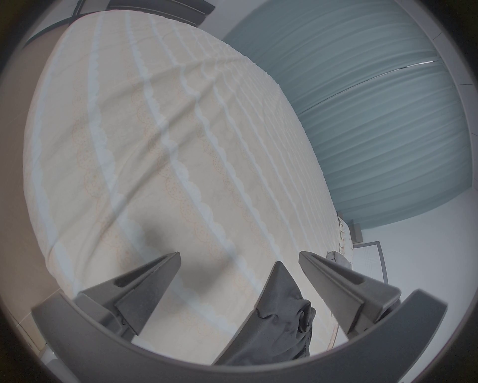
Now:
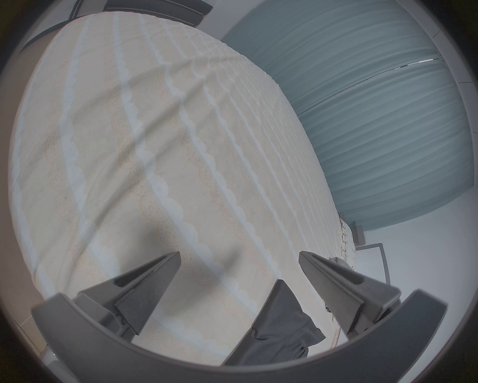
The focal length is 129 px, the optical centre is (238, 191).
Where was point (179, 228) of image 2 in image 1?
[198, 207]
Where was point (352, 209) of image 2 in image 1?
[349, 207]
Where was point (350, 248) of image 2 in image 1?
[347, 246]
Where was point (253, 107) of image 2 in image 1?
[256, 107]
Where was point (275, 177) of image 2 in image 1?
[276, 171]
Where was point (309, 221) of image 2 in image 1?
[308, 214]
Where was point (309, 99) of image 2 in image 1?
[309, 99]
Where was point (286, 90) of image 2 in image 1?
[286, 90]
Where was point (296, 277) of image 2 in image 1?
[296, 264]
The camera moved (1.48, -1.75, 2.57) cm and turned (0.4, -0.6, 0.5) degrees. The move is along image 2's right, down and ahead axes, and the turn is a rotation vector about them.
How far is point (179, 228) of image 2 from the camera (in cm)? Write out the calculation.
In image 1: (198, 207)
Lens distortion: too large to triangulate
Depth ≈ 12.2 cm
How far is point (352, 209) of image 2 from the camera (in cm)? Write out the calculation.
In image 1: (349, 207)
Lens distortion: too large to triangulate
Depth ≈ 130.1 cm
